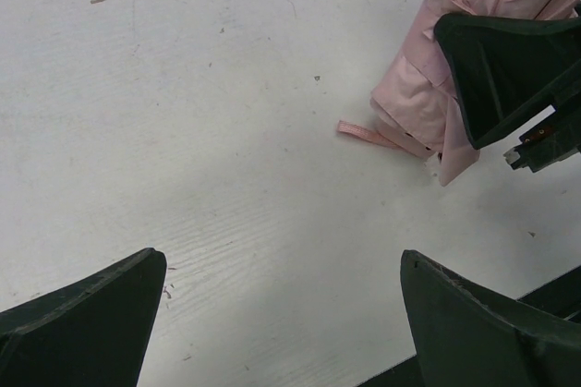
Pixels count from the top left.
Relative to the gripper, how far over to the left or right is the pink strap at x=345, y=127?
44 mm right
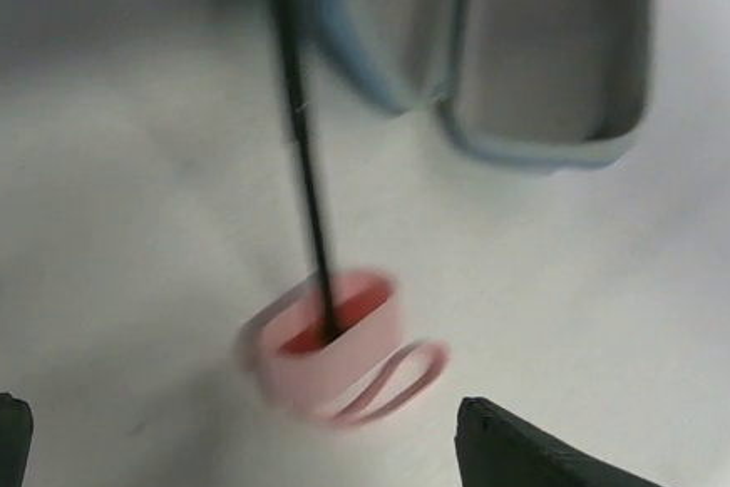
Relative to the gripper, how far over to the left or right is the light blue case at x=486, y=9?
114 mm right
